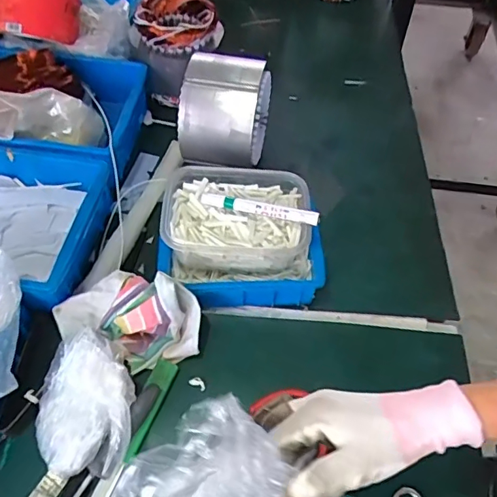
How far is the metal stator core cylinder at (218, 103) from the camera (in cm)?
69.2
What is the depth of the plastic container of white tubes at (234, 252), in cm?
60.5
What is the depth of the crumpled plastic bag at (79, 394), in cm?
52.7
